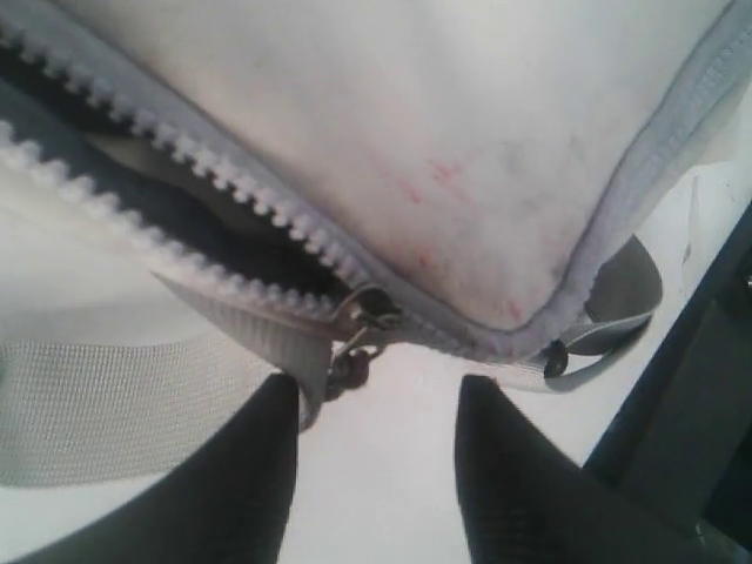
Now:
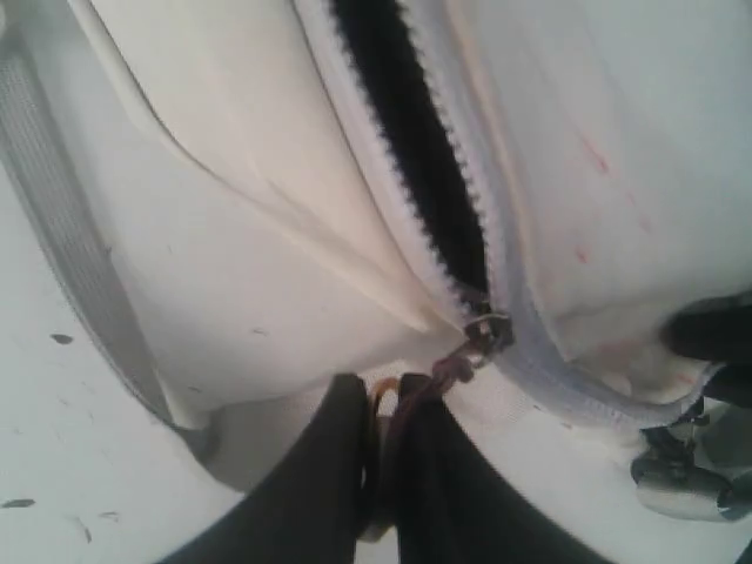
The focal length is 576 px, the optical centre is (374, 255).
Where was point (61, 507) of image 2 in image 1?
out of view
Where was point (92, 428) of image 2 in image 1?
out of view
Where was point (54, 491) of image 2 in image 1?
out of view
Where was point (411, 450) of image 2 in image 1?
on the gripper
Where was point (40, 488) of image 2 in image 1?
out of view
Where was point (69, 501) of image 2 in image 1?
out of view
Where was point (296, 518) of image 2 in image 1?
on the gripper
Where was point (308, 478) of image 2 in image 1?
on the gripper
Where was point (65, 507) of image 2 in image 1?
out of view
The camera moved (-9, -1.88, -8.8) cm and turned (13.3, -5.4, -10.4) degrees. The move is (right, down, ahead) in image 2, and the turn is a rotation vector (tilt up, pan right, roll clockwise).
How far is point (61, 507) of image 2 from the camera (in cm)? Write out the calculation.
Same point in image 1: out of view, so can't triangulate
Estimated depth ≈ 19.5 cm
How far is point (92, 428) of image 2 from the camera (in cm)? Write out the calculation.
Same point in image 1: out of view, so can't triangulate
Estimated depth ≈ 20.0 cm
